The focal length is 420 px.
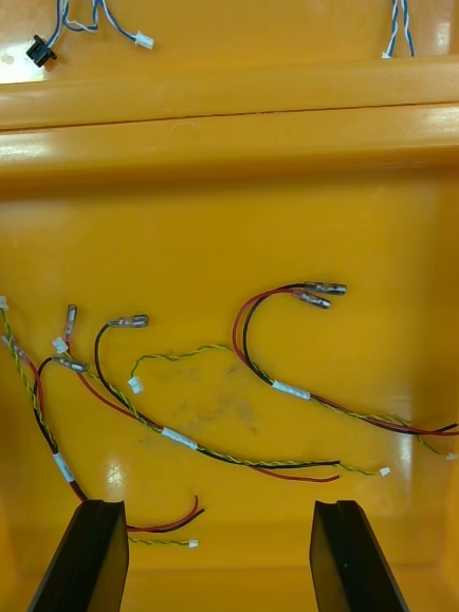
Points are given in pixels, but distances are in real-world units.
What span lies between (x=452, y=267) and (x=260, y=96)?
0.488 ft

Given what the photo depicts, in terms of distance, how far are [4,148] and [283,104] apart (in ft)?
0.343

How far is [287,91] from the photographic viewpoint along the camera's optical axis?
5.86 inches

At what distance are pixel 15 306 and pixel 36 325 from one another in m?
0.016

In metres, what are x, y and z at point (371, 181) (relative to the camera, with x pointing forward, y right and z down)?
(0.219, 0.074, -0.065)

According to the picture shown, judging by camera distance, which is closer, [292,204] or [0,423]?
[292,204]

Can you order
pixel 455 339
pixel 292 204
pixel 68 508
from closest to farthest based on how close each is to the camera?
pixel 292 204, pixel 455 339, pixel 68 508

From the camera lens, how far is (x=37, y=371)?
246 millimetres

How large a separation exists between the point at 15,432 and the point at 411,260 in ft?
0.851

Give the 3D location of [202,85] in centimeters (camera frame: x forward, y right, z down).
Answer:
(14.8, -1.0, -7.9)

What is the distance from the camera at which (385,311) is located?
0.781 ft

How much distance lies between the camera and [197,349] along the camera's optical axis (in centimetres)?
24.3

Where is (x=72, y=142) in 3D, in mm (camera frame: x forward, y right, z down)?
(153, -58, -61)

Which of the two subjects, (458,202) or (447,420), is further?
(447,420)

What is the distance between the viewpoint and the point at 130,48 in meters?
0.201

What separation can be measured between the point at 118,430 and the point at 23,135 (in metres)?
0.176

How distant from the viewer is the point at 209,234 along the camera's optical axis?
0.739 feet

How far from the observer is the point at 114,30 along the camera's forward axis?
198 mm

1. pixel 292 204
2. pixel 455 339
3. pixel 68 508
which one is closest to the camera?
pixel 292 204

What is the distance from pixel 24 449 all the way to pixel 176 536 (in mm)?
117

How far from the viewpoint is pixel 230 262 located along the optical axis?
0.230 meters

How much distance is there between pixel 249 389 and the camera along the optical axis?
0.823 ft
